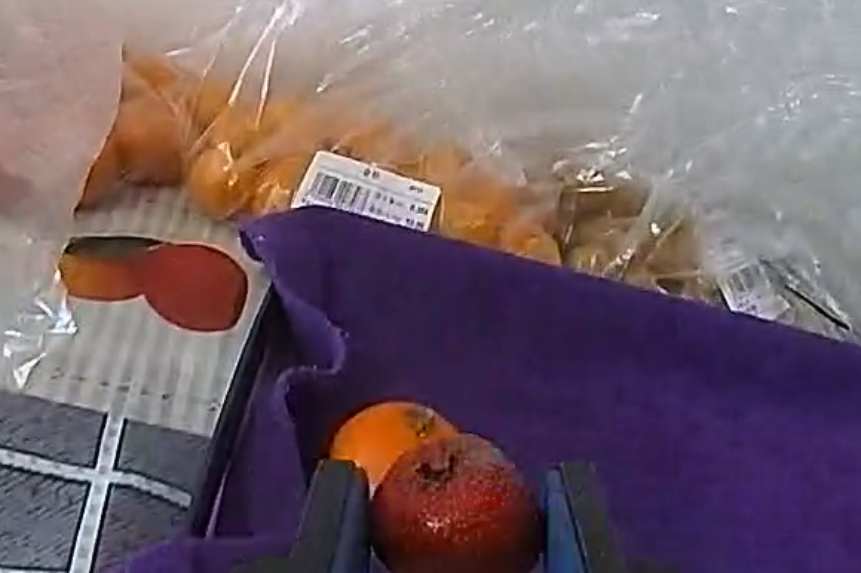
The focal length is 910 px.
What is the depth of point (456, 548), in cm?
10.8
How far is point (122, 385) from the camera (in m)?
0.291
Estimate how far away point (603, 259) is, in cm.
39.6
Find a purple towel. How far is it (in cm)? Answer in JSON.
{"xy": [768, 460], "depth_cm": 33.8}
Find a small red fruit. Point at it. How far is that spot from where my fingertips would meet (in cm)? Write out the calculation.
Where the fingertips would meet: at (452, 492), depth ≈ 13.1 cm
Small red fruit: at (454, 521), depth ≈ 10.8 cm
Ahead = object depth − fingertip depth = 10.8 − 13.1 = -2.3 cm
Right of the fingertips ≈ 0.0 cm
Down from the fingertips ≈ -0.2 cm
Straight-line distance = √(ahead² + right² + down²) = √((-2.3)² + 0.0² + (-0.2)²) = 2.3 cm
